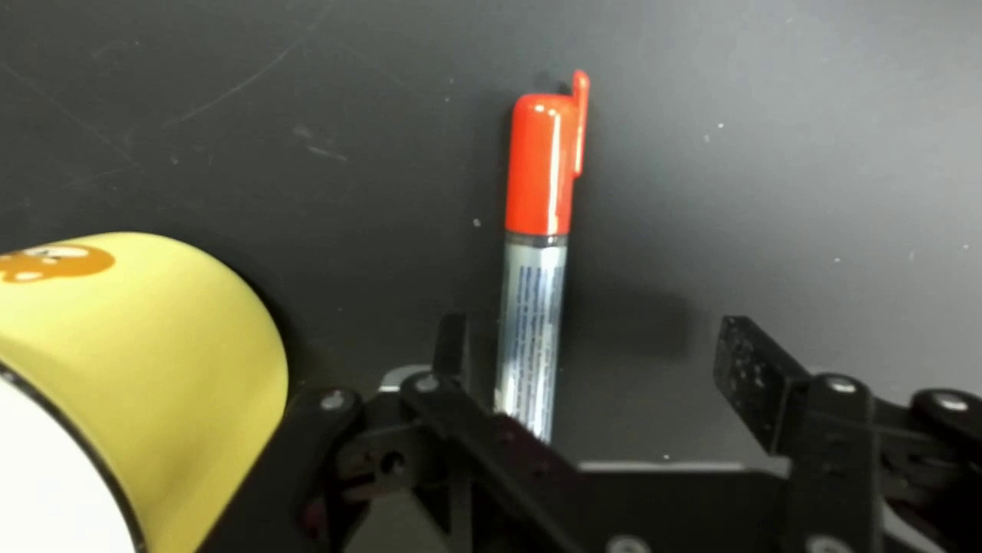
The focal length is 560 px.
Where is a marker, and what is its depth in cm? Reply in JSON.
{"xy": [550, 114], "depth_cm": 14.5}
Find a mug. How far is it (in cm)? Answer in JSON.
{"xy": [144, 358], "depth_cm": 11.8}
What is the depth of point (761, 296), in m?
0.173
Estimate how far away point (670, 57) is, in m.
0.154
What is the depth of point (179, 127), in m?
0.163
